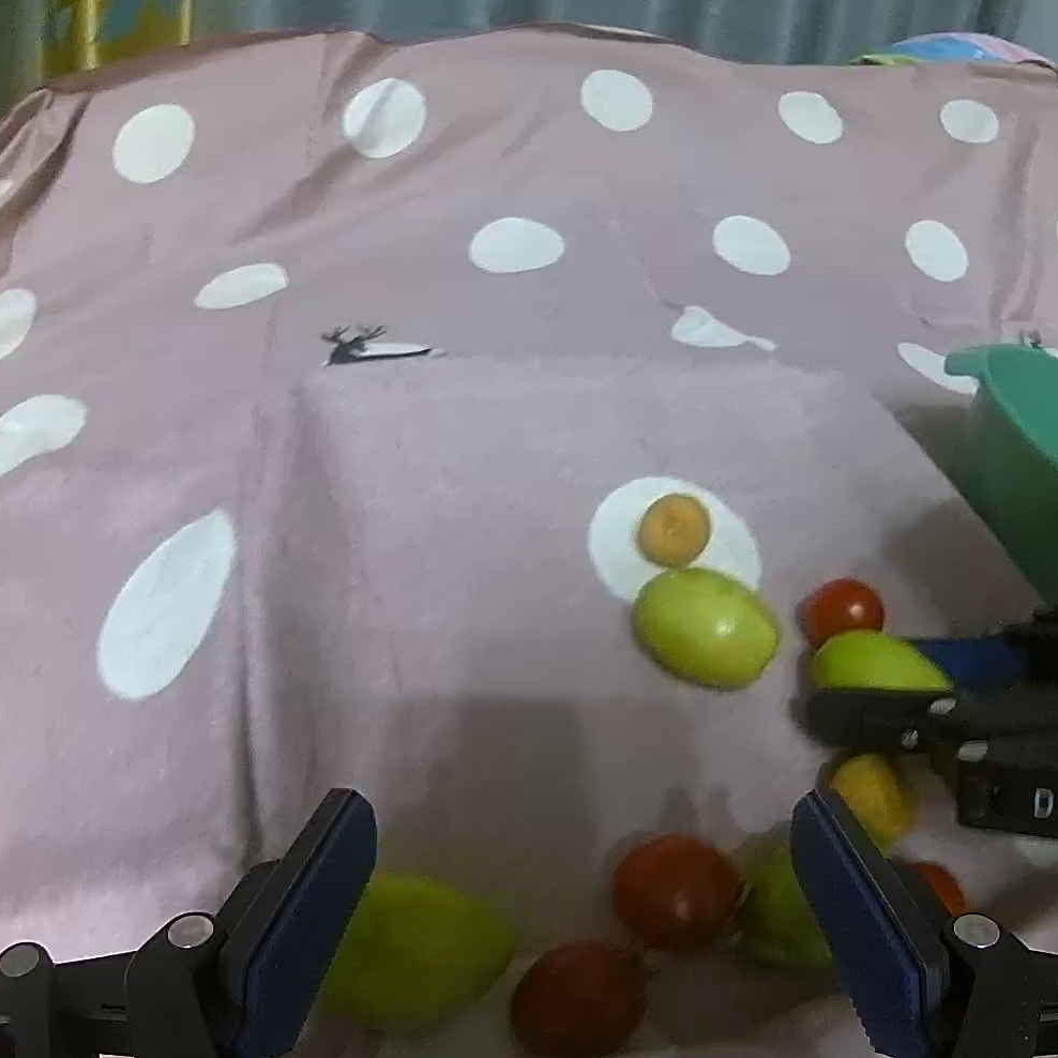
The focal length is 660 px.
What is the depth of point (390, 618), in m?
0.209
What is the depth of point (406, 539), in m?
0.229
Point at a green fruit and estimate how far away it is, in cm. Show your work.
Position in the image: (701, 625)
Edges: (643, 587), (765, 665)
Apparent span = √((765 − 643)² + (665 − 587)²) = 145 px
Real span ≈ 4.5 cm
Depth = focal length × real span / apparent span = 660 × 4.5 / 145 = 20.5 cm
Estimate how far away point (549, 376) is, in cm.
27.8
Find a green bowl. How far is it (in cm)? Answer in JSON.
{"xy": [1053, 461], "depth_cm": 20.0}
